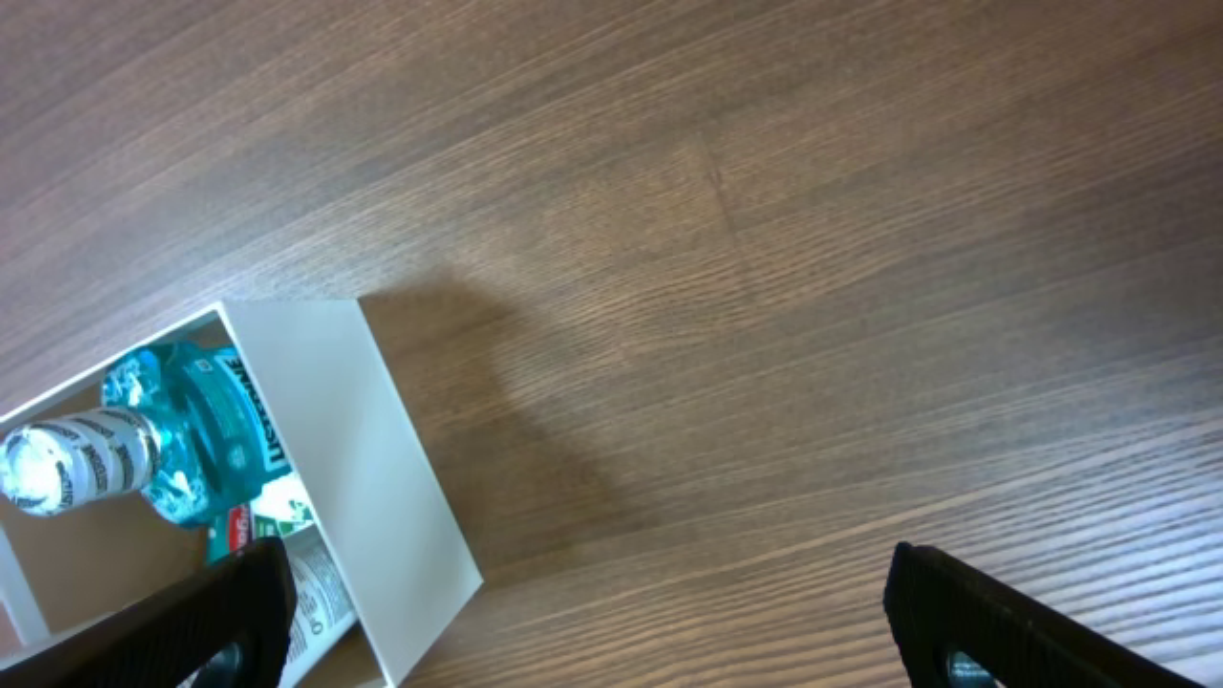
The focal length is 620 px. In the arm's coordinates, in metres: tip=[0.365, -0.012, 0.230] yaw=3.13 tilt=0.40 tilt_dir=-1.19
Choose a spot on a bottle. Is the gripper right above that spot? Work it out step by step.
Bottle: pixel (176, 440)
Spot straight below the gripper: (680, 378)
Offset right in the picture ~ -0.185 m
Offset up in the picture ~ -0.013 m
Picture right, in the arm's axes = (cos(yaw), sin(yaw)) = (cos(3.13), sin(3.13)) = (-1.000, 0.012)
Picture up, in the arm's axes = (-sin(yaw), cos(yaw)) = (-0.012, -1.000)
Move = offset right * picture right + offset up * picture up = -0.185 * (-1.000, 0.012) + (-0.013) * (-0.012, -1.000) = (0.185, 0.011) m
Target = tip + move = (0.365, -0.012) + (0.185, 0.011) = (0.550, -0.001) m
Distance to move = sqrt(0.185**2 + 0.011**2) = 0.185 m
Lined up (within 0.02 m)? 0.185 >= 0.02, so no
